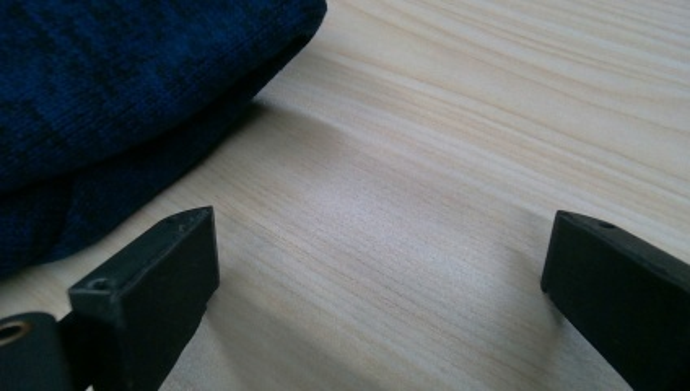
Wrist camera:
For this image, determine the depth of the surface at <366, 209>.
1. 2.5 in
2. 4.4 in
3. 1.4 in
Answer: 2.
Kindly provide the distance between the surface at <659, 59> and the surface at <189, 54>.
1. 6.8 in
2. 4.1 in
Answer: 1.
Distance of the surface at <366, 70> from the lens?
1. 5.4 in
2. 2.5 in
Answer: 1.
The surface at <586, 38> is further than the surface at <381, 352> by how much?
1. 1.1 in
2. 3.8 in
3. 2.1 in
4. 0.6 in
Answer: 3.
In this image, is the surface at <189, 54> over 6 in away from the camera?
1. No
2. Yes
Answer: 1.
